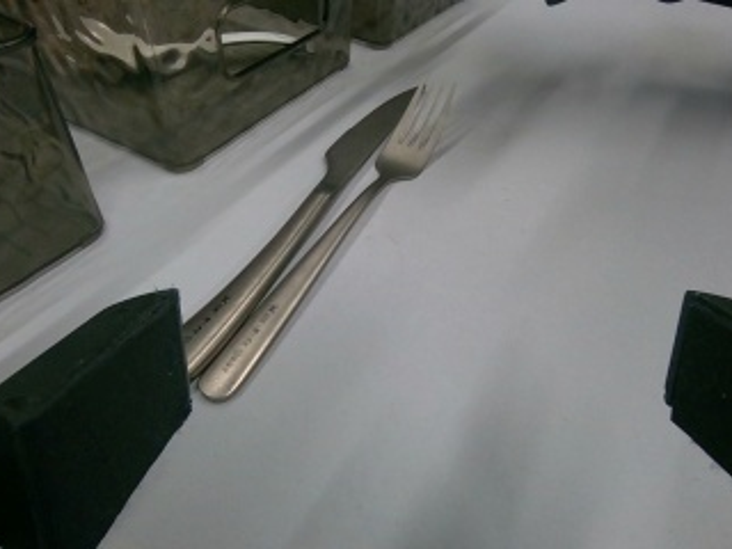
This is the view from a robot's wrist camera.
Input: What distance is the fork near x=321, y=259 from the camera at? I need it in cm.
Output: Approx. 19.9cm.
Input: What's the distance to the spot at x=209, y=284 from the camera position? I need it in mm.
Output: Approx. 188mm.
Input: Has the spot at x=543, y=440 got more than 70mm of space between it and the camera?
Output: Yes.
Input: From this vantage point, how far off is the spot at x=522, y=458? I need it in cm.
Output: Approx. 15.0cm.
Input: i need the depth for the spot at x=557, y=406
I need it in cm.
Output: Approx. 16.3cm.
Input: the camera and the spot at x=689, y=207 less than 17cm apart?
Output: No.
